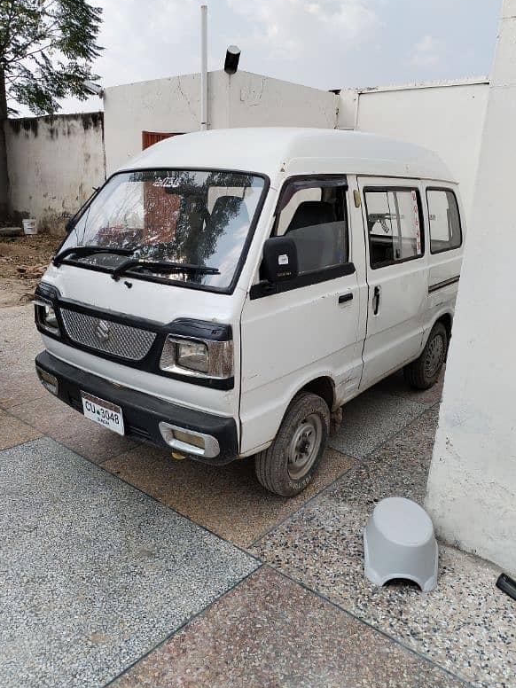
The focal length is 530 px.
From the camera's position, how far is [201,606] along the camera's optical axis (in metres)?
2.51

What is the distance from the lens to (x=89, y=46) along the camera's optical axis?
44.7 feet

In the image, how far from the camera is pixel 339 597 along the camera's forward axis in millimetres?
2596

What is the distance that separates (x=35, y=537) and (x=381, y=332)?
263 centimetres

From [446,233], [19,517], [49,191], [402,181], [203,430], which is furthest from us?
[49,191]

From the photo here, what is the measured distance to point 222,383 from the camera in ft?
8.49

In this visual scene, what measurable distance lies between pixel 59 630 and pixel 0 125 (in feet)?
48.6

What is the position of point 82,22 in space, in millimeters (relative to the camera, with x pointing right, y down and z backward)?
(-4386, -8054, -13295)

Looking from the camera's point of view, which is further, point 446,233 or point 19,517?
point 446,233

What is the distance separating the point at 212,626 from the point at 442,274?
3555mm

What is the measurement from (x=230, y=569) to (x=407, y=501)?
100cm

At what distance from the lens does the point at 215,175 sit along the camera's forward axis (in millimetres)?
3138

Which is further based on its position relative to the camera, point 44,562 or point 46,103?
point 46,103

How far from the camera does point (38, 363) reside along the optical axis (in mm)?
3472

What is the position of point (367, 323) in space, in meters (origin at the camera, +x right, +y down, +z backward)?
(0.76, -0.15, -3.70)

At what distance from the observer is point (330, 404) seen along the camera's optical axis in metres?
3.63

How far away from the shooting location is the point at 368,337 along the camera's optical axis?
12.4 feet

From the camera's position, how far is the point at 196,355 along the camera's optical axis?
8.68 feet

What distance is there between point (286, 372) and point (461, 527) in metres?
1.24

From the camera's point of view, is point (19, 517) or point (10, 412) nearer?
point (19, 517)

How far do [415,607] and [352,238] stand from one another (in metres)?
2.15

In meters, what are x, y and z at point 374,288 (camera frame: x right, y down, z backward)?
(0.81, -0.39, -3.69)

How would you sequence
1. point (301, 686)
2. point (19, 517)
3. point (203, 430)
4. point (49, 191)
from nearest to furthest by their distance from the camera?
point (301, 686)
point (203, 430)
point (19, 517)
point (49, 191)
